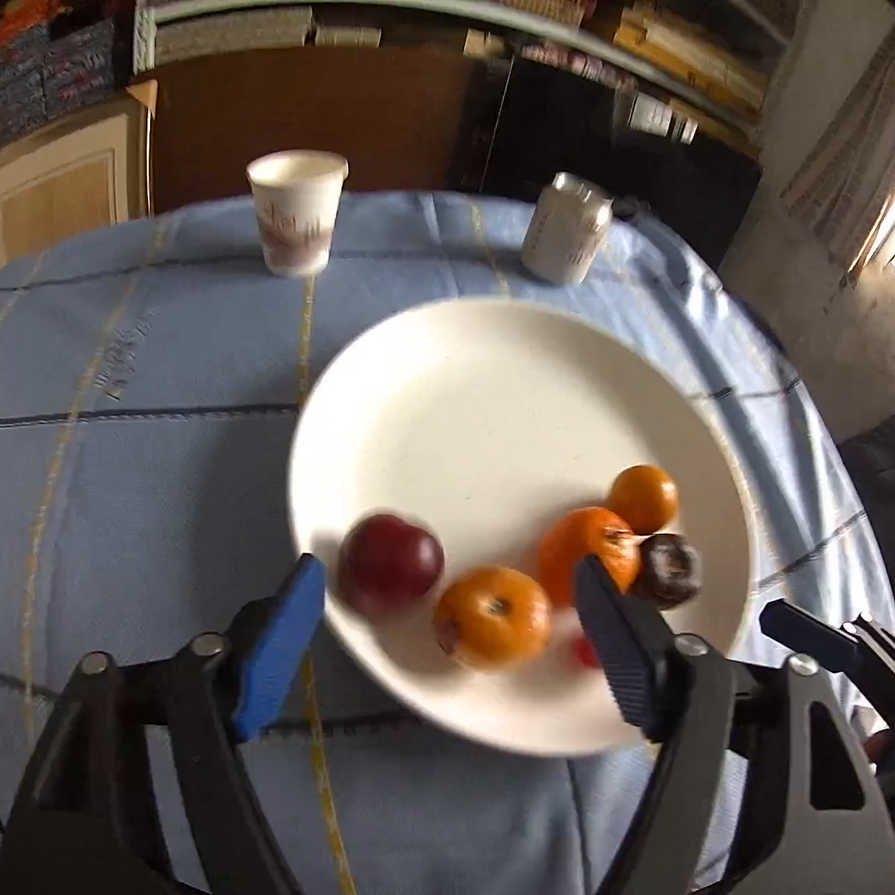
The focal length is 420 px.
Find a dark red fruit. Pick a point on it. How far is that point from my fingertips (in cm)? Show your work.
Where the fingertips would meet: at (447, 564), depth ≈ 13.1 cm
Dark red fruit: at (390, 563), depth ≈ 14.6 cm
Ahead = object depth − fingertip depth = 14.6 − 13.1 = 1.5 cm
Right of the fingertips ≈ -2.1 cm
Down from the fingertips ≈ 0.4 cm
Total distance = √(ahead² + right² + down²) = √(1.5² + (-2.1)² + 0.4²) = 2.6 cm
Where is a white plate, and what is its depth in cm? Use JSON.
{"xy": [489, 386], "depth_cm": 25.5}
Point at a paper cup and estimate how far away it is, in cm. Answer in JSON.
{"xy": [298, 211], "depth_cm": 24.4}
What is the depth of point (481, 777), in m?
0.14
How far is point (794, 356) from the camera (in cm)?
108.0
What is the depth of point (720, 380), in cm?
32.8
